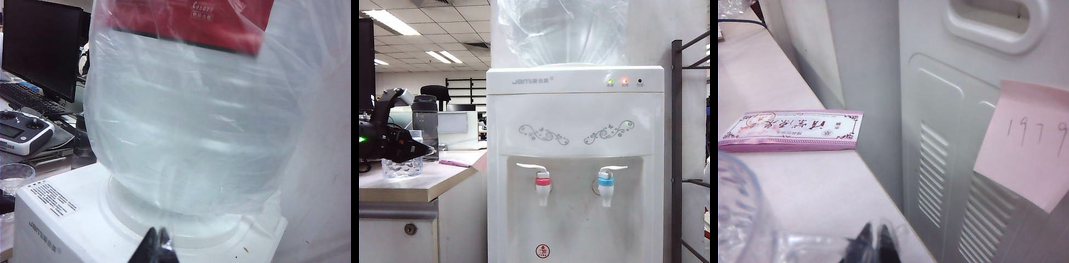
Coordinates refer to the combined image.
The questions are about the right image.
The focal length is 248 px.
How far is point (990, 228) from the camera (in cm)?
27.0
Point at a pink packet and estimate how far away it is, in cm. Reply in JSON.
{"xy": [792, 130], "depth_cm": 24.9}
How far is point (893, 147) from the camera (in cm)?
41.1
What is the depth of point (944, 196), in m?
0.331
